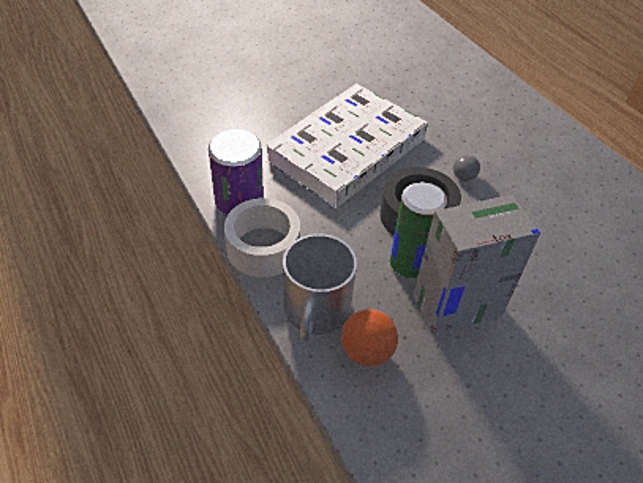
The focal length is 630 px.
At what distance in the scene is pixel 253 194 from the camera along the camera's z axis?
0.897 m

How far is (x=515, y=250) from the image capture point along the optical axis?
71.6 cm

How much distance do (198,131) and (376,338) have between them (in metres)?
0.507

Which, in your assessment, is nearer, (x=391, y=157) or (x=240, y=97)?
(x=391, y=157)

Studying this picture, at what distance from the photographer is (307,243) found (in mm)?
793

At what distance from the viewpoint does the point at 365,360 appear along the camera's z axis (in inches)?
29.10

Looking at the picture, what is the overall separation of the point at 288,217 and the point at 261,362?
0.784m

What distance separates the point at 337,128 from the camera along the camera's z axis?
100.6 cm

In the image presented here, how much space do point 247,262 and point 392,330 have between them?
0.215 m

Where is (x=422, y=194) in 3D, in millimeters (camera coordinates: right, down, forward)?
(121, -56, 778)

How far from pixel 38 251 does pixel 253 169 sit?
1.156m

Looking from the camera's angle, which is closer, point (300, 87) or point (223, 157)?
point (223, 157)

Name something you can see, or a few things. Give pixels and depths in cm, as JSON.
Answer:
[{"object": "box", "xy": [473, 262], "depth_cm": 70.9}, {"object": "book", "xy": [345, 144], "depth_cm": 98.3}, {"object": "ball", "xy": [370, 338], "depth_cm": 72.9}]

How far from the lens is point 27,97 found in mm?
2215

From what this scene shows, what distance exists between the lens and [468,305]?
779mm

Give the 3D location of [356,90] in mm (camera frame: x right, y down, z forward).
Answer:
(58, -253, 1071)

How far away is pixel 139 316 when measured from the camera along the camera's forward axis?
163.4 centimetres
